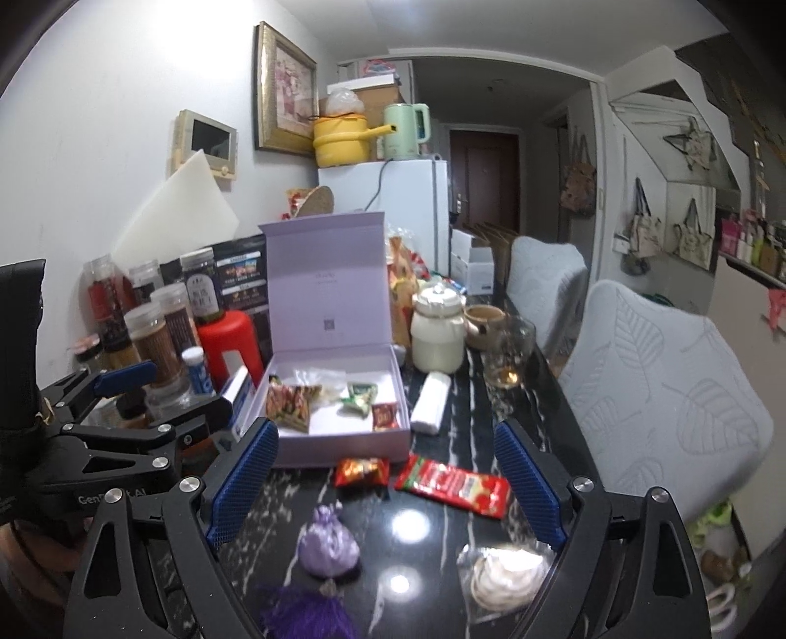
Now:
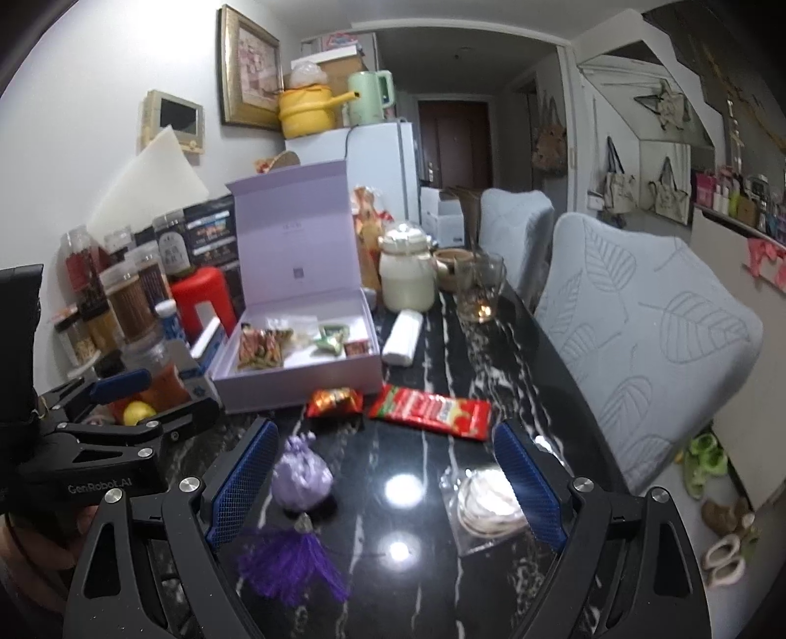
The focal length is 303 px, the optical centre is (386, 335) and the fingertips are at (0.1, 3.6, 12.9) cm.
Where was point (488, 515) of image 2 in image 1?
[498, 590]
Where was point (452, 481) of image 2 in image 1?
[468, 558]
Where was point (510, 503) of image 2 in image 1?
[517, 581]
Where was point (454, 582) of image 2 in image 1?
out of view
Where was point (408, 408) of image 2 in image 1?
[433, 482]
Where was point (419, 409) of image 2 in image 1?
[443, 484]
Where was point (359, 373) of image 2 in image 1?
[388, 444]
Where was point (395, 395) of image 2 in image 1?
[421, 467]
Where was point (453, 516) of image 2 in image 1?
[466, 589]
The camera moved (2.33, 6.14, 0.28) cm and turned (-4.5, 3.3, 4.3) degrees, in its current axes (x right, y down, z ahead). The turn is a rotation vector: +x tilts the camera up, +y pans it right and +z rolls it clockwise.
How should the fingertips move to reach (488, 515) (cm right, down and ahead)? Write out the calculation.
Same point in image 1: (498, 590)
Lens distortion: too large to triangulate
Estimated depth ≈ 21.3 cm
Right of the camera ≈ 8.6 cm
Down from the camera ≈ 15.2 cm
From the fingertips = (right, down, depth) - fingertips = (8.6, 15.2, 21.3) - (0.1, 3.6, 12.9) = (8.5, 11.6, 8.4) cm
Between the fingers? no
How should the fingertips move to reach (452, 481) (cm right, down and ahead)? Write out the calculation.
Same point in image 1: (468, 558)
Lens distortion: too large to triangulate
Estimated depth ≈ 26.4 cm
Right of the camera ≈ 6.3 cm
Down from the camera ≈ 14.1 cm
From the fingertips = (right, down, depth) - fingertips = (6.3, 14.1, 26.4) - (0.1, 3.6, 12.9) = (6.2, 10.5, 13.5) cm
Between the fingers? no
